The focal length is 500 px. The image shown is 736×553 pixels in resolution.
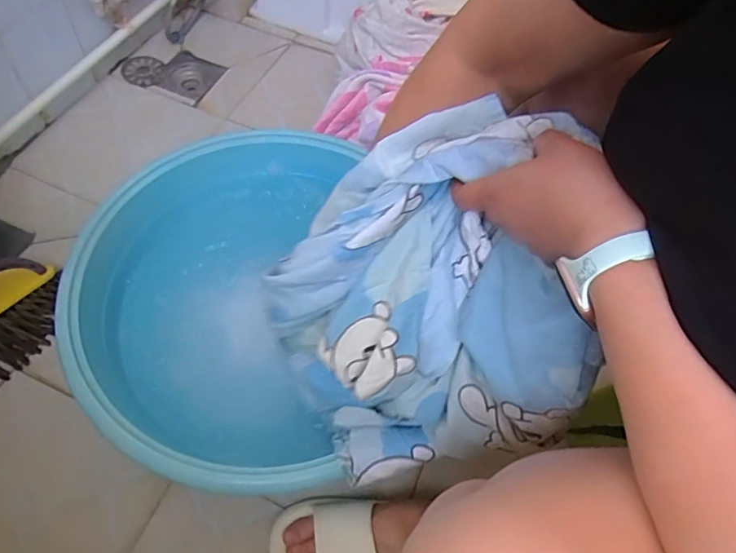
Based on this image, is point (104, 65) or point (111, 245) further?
point (104, 65)

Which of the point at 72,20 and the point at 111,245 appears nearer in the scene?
the point at 111,245

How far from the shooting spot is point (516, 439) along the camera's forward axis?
47.5 cm

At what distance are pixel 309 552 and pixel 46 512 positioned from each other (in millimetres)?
346

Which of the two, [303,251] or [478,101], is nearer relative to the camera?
[478,101]

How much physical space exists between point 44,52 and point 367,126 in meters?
0.61

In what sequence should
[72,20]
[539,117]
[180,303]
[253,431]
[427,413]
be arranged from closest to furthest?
[539,117]
[427,413]
[253,431]
[180,303]
[72,20]

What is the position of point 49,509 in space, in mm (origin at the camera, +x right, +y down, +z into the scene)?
(-413, 300, 637)

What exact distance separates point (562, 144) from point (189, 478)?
47.9 centimetres

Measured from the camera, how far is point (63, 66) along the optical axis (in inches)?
36.82

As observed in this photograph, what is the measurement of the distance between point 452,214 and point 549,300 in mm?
116

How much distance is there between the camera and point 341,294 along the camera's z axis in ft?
1.68

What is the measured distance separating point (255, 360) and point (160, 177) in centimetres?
31.0

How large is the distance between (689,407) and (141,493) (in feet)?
2.15

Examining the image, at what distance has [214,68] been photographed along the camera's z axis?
112.8cm

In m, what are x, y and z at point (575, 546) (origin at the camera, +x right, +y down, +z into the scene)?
(0.084, 0.110, 0.215)

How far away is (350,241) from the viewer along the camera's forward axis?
1.507 feet

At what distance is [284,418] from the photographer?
0.69 meters

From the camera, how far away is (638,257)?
10.26 inches

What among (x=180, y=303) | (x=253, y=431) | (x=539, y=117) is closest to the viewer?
(x=539, y=117)

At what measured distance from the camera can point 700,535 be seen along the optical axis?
195mm

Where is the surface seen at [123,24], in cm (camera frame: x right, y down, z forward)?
(-51.6, -53.2, 101.7)

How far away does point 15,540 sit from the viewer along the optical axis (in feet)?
2.03
